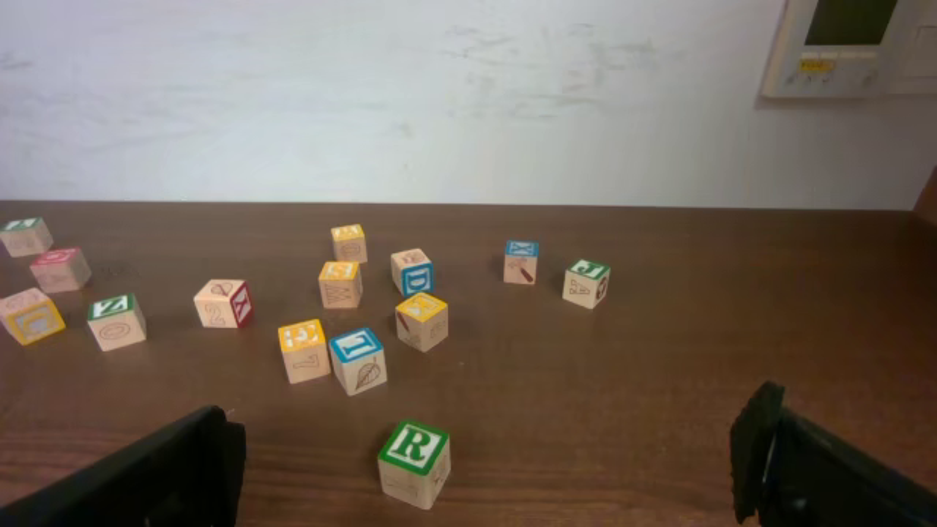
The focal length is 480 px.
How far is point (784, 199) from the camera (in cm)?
61.6
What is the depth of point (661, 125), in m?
0.571
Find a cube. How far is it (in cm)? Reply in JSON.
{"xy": [356, 349], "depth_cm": 32.9}
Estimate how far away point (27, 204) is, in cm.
62.8
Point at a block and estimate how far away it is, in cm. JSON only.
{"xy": [415, 460], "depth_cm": 25.1}
